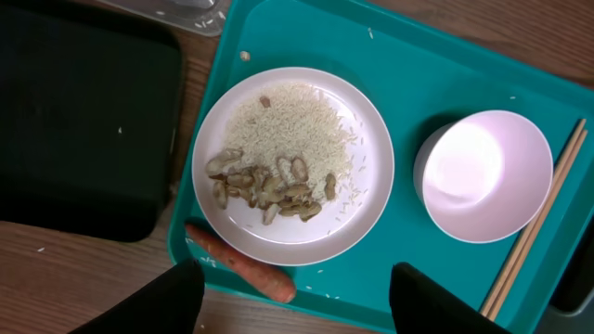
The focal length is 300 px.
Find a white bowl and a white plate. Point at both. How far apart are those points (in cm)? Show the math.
White bowl: pixel (484, 162), depth ~ 30.2 cm
White plate: pixel (291, 242), depth ~ 30.9 cm
Gap in the image plane ~ 21.1 cm
Depth gap = 30.9 - 30.2 = 0.7 cm
Straight-line distance = sqrt(gap in the image plane**2 + depth gap**2) = sqrt(21.1**2 + 0.7**2) = 21.1 cm
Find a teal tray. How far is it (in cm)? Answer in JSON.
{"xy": [432, 79], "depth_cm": 29.2}
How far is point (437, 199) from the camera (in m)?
0.30
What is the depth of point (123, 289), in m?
0.31
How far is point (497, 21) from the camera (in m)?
0.29
